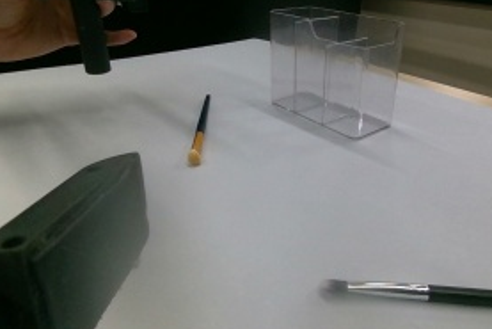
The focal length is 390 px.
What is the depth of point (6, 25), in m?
0.320
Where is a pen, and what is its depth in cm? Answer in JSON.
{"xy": [194, 153], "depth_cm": 30.7}
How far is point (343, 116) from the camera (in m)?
0.355
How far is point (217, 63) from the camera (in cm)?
58.5
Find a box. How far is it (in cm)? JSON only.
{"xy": [336, 47], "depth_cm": 33.5}
